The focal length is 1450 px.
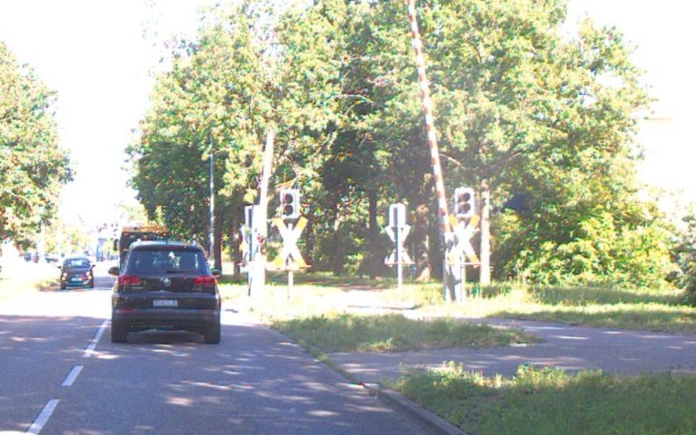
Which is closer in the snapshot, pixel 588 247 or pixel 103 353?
pixel 103 353

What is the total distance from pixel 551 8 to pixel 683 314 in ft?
74.1

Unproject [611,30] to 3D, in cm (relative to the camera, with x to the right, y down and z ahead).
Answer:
(877, -596, 4956)

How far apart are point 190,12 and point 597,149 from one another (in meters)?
16.9

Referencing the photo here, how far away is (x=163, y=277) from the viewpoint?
2307 cm

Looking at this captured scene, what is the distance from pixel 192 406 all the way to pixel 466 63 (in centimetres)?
4155

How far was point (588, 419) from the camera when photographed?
39.0 feet

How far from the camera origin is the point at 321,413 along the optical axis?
45.7 feet

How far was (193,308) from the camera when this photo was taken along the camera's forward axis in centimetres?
2296

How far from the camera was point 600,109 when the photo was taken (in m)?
51.2

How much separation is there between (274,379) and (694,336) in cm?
916

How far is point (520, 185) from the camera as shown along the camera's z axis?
6182cm

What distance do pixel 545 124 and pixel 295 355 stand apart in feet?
89.7

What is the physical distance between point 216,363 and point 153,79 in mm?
38312

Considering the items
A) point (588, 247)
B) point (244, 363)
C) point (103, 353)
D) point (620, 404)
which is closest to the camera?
point (620, 404)

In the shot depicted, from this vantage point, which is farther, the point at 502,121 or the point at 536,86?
the point at 502,121

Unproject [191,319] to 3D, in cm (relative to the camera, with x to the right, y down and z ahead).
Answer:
(-251, 157, 2302)

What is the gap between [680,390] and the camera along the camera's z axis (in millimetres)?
13447

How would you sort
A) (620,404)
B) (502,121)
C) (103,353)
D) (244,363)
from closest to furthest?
(620,404) < (244,363) < (103,353) < (502,121)

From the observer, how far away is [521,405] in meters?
12.9

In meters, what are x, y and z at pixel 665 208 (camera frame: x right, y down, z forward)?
(12.30, -0.32, 57.56)

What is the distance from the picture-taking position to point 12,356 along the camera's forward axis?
822 inches
